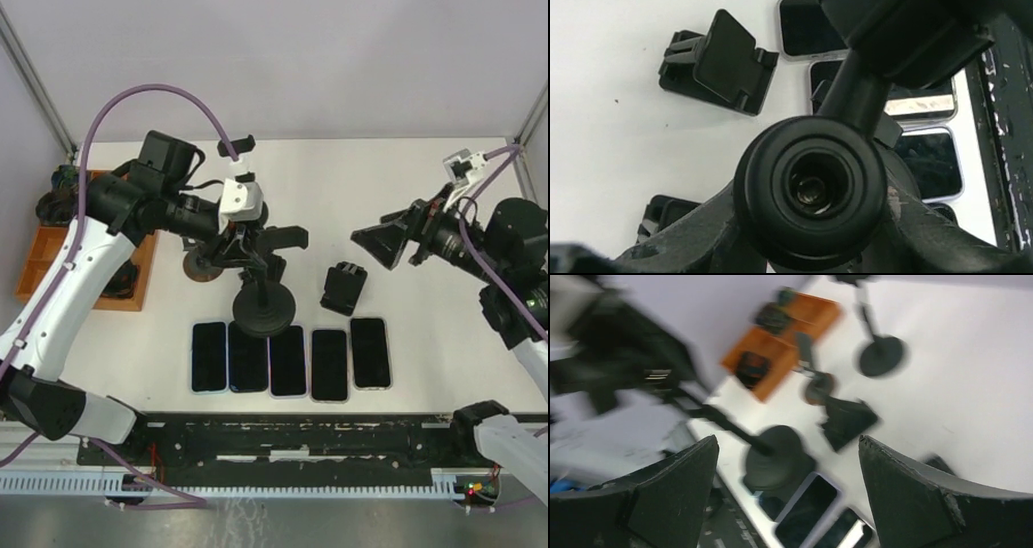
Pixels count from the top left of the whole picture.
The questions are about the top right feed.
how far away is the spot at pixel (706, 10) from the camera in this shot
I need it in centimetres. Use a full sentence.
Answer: Along the camera's viewing axis, the spot at pixel (706, 10) is 50.0 cm out.
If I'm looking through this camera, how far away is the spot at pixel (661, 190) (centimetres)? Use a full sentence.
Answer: The range from the camera to the spot at pixel (661, 190) is 46.7 cm.
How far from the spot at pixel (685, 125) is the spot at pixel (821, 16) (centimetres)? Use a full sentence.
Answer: The distance of the spot at pixel (821, 16) from the spot at pixel (685, 125) is about 18.7 cm.
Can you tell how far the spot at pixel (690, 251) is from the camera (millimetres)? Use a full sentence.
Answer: The spot at pixel (690, 251) appears at a camera distance of 76 mm.
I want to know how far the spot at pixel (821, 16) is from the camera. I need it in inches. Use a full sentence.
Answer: The camera sees the spot at pixel (821, 16) at a depth of 18.9 in.
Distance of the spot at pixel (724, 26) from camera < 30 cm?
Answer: No
